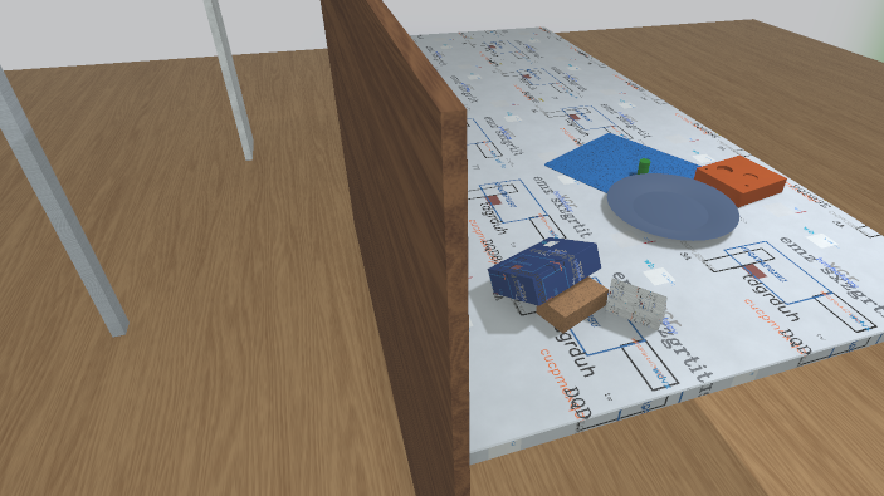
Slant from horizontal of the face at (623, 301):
90°
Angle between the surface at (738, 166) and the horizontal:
1°
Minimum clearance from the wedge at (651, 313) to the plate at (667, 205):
18.2 cm
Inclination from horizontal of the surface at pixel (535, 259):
23°
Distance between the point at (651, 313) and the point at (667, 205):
38.2 cm
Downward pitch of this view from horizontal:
36°
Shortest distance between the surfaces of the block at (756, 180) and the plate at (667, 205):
0.9 cm
